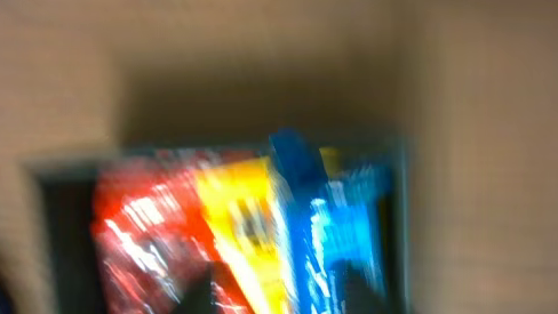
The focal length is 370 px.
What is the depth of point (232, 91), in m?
0.25
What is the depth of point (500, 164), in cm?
22.4
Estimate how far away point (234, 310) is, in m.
0.22
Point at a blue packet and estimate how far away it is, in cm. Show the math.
Location: (327, 225)
Opposite edges: (282, 248), (380, 240)
Size in pixels = √((380 - 282)² + (248 - 240)²) = 98 px
Physical size ≈ 4.8 cm
Distance from the camera = focal length × physical size / size in pixels = 370 × 4.8 / 98 = 18.1 cm
